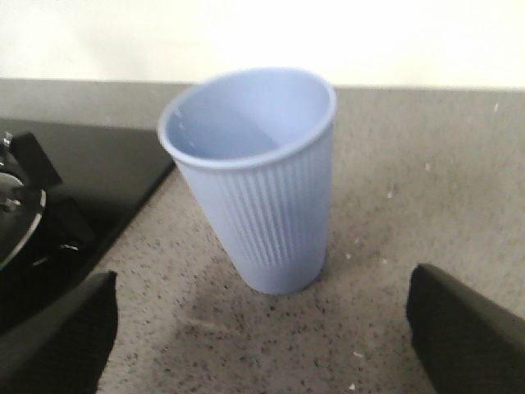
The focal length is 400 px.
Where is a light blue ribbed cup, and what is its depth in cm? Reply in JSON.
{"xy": [247, 135], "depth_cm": 23.0}
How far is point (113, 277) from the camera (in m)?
0.102
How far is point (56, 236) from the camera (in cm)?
29.8
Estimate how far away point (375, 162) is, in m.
0.312
